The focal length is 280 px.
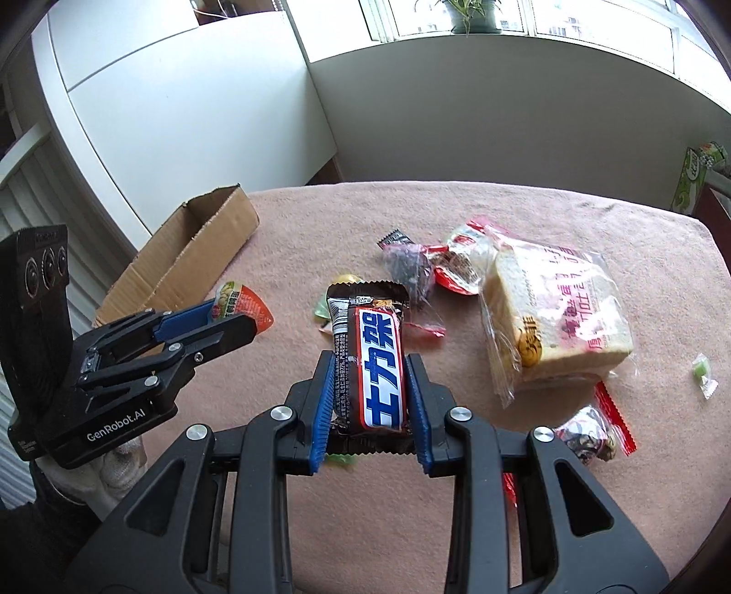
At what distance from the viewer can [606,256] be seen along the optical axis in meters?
0.19

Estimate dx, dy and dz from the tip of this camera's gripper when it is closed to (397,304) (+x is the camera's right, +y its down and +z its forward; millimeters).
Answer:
(13, -29, 5)

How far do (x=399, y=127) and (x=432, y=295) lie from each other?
66.3cm

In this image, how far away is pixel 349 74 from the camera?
613mm

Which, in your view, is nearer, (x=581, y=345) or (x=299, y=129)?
(x=581, y=345)

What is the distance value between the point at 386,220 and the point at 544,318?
0.21 meters

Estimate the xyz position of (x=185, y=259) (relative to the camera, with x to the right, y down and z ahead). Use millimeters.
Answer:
(-195, -31, 256)

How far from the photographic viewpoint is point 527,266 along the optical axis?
0.15 meters

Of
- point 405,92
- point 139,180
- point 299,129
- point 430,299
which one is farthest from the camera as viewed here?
point 299,129

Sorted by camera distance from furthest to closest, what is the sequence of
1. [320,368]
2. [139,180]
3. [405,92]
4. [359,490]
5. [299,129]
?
1. [299,129]
2. [405,92]
3. [139,180]
4. [359,490]
5. [320,368]

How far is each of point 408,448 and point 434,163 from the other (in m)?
0.80

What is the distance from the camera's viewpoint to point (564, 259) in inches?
5.81

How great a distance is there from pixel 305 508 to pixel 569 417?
0.18m

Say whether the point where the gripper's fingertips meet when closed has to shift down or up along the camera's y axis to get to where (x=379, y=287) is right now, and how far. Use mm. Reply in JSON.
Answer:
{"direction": "up", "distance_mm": 37}

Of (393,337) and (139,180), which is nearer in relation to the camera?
(393,337)

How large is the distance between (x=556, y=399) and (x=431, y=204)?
0.778ft

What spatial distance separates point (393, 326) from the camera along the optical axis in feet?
0.40

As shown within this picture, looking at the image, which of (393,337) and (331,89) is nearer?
(393,337)

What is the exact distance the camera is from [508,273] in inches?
5.85

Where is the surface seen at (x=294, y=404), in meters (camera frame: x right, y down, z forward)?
(-0.024, 0.038, 0.085)

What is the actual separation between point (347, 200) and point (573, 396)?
12.81 inches

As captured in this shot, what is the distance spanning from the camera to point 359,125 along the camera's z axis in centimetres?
73.7

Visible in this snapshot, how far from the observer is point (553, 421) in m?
0.13

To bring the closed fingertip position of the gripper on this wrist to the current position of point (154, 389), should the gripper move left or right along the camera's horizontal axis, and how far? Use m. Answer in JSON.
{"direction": "left", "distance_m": 0.087}

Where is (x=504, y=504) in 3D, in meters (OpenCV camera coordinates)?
(0.030, 0.048, 0.043)

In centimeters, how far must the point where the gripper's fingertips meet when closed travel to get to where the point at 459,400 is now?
7.5

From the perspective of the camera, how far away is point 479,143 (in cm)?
64.4
